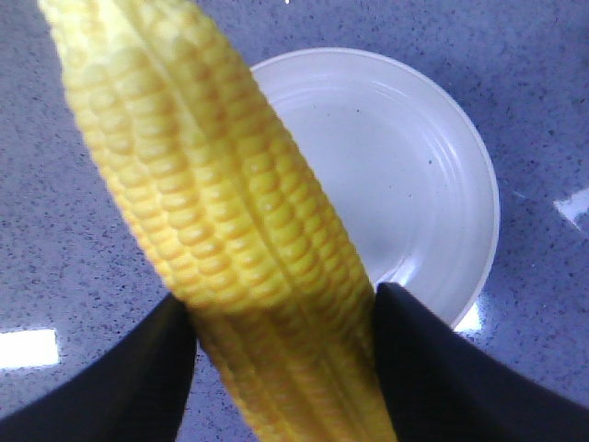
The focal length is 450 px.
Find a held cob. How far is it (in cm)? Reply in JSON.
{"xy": [212, 185], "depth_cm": 9.1}
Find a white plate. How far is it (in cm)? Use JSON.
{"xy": [414, 185], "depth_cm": 28.4}
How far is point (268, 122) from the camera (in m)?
0.098
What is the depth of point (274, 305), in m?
0.100
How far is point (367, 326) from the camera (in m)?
0.114
